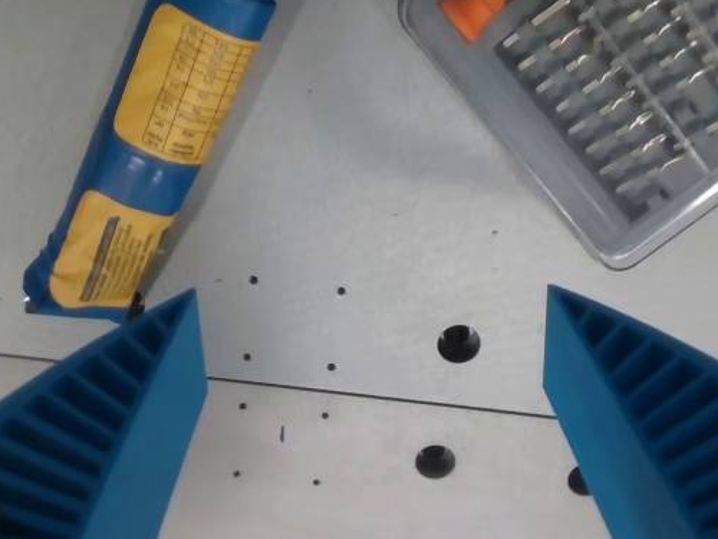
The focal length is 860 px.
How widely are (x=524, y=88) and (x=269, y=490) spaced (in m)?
0.217

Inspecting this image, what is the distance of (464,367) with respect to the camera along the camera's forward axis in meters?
0.375

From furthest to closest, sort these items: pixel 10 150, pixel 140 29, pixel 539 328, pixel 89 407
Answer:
pixel 539 328, pixel 10 150, pixel 140 29, pixel 89 407

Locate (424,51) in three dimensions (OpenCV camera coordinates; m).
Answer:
(0.023, -0.076, 0.307)

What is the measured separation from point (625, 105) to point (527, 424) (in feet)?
0.492

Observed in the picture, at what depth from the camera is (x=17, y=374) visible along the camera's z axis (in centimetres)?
37.9

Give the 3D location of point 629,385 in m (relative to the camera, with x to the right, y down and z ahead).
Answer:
(0.038, 0.017, 0.123)

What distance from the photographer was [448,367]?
0.375m

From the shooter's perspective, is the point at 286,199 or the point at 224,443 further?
the point at 224,443

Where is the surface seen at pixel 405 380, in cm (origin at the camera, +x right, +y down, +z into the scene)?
(2.0, 4.9, 37.8)

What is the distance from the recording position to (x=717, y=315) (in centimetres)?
36.2

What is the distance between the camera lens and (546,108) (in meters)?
0.314

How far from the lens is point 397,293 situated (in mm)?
361

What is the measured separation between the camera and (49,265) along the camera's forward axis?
12.94 inches

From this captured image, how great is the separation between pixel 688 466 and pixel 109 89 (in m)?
0.274

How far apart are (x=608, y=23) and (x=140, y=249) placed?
184 mm

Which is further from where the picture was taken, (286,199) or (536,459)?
(536,459)

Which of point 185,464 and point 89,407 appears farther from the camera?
point 185,464

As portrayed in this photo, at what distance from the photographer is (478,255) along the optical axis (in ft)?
1.159

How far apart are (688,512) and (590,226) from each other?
24.1 centimetres

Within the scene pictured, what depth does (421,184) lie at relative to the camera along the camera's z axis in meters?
0.341

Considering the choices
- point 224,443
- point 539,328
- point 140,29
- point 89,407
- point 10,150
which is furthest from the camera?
point 224,443

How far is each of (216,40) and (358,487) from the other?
21.5 cm
